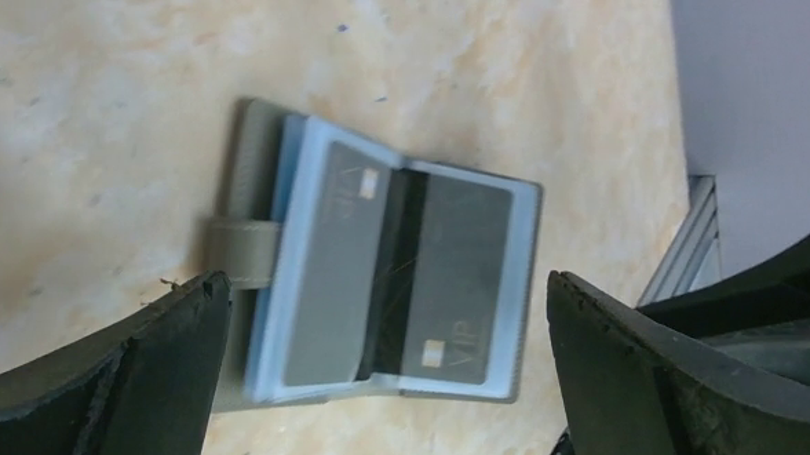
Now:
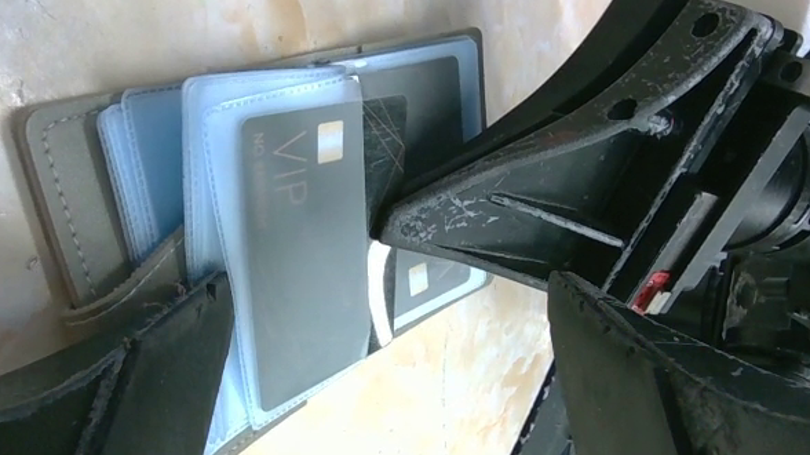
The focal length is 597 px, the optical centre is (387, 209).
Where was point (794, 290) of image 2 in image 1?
hidden
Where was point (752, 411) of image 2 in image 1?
on the gripper
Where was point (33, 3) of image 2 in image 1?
[151, 97]
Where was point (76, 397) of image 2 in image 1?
on the gripper
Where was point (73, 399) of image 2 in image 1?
on the gripper
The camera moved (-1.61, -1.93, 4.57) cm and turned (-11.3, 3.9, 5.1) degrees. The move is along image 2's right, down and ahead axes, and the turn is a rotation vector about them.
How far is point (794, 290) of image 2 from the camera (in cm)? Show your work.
Match in image 1: hidden, so can't triangulate
Depth by eye ~ 26.8 cm
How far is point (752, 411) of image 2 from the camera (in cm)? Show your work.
Match in image 1: it moves with the camera, so can't triangulate
Depth by eye ~ 6.6 cm
